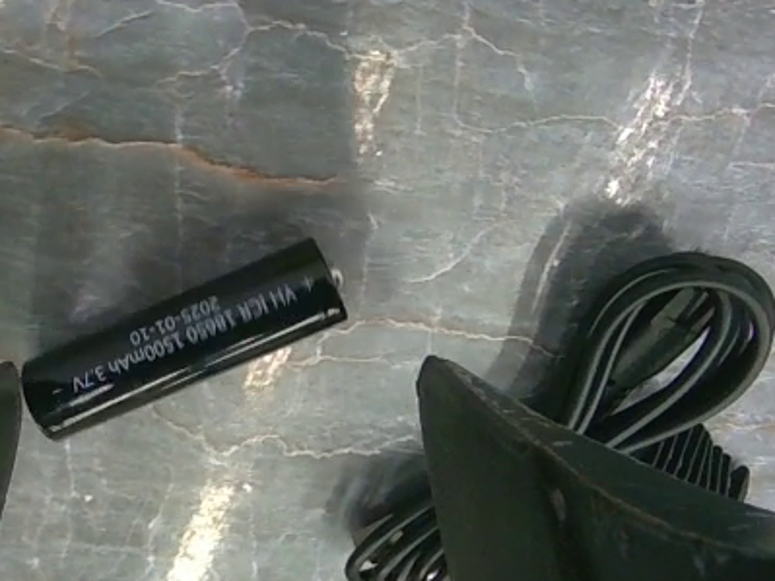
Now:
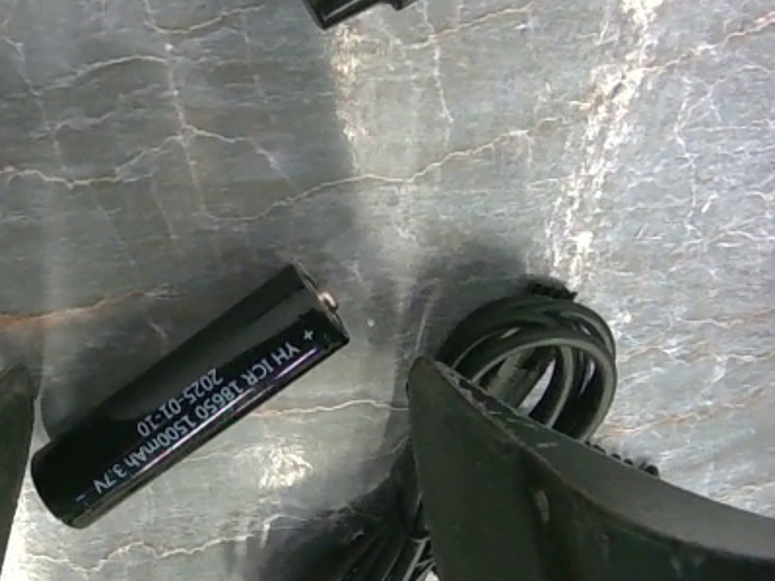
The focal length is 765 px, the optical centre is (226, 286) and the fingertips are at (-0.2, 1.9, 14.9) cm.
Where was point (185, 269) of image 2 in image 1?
[417, 166]
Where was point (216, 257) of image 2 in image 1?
[448, 162]
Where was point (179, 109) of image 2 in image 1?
[467, 10]
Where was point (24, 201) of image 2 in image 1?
[301, 60]
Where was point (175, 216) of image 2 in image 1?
[427, 112]
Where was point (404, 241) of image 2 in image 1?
[610, 190]
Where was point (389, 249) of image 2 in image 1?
[595, 194]
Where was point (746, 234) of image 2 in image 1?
out of view
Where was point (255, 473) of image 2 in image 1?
[403, 388]
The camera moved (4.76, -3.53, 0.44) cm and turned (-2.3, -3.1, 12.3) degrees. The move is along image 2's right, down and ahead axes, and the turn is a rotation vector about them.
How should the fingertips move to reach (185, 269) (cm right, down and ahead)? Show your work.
Match in image 1: (417, 166)
Lens distortion: small
Corrected for the turn = (417, 166) rotated by (2.3, 3.1, -12.3) degrees = (429, 89)
Disparity in x = 429 - 185 = 244 px
Pixels from centre = 429 - 226 = 203 px
Depth = (focal length × move right - pixels from centre × move ahead) / disparity = (765 × 4.76 - 203 × 0.44) / 244 = (3641.4 - 89.32) / 244 = 3552.08 / 244 = 14.6 cm
Right of the camera = (x - centre x) × depth / focal length = (185 - 226) × 14.6 / 765 = -0.8 cm
Down from the camera = (y - centre y) × depth / focal length = (269 - 286) × 14.6 / 765 = -0.3 cm
From the fingertips = (right, down, depth) - fingertips = (-0.8, -0.3, 14.6) - (-0.2, 1.9, 14.9) = (-0.6, -2.2, -0.3) cm
Would closing now pinch that exact spot? maybe
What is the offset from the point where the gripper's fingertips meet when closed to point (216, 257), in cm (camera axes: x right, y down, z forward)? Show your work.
Match in image 1: (448, 162)
Lens distortion: small
Corrected for the turn = (448, 162) rotated by (2.3, 3.1, -12.3) degrees = (460, 78)
Disparity in x = 460 - 216 = 244 px
Pixels from centre = 460 - 226 = 234 px
Depth = (focal length × move right - pixels from centre × move ahead) / disparity = (765 × 4.76 - 234 × 0.44) / 244 = (3641.4 - 102.96) / 244 = 3538.44 / 244 = 14.5 cm
Right of the camera = (x - centre x) × depth / focal length = (216 - 226) × 14.5 / 765 = -0.2 cm
Down from the camera = (y - centre y) × depth / focal length = (257 - 286) × 14.5 / 765 = -0.5 cm
From the fingertips = (right, down, depth) - fingertips = (-0.2, -0.5, 14.5) - (-0.2, 1.9, 14.9) = (0.0, -2.4, -0.4) cm
Would closing now pinch that exact spot? no
